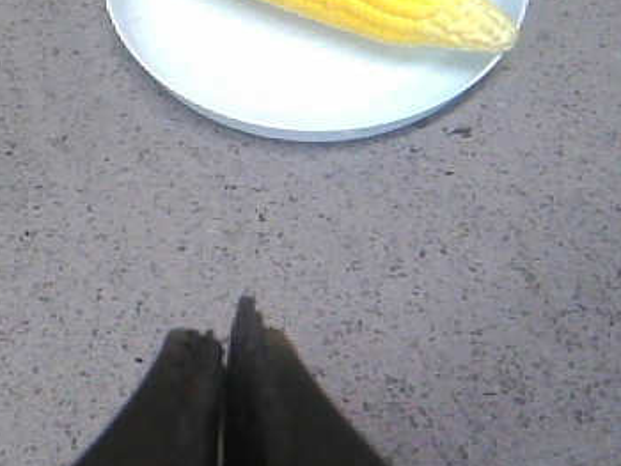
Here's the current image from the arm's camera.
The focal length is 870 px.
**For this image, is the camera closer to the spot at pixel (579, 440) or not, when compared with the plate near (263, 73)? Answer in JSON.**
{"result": true}

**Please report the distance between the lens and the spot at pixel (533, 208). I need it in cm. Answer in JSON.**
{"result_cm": 34}

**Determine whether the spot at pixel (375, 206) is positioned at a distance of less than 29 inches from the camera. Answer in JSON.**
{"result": true}

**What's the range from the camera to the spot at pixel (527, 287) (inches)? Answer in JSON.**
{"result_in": 13}

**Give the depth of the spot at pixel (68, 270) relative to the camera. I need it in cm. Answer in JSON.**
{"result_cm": 32}

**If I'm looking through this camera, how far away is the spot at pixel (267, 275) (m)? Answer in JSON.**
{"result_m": 0.32}

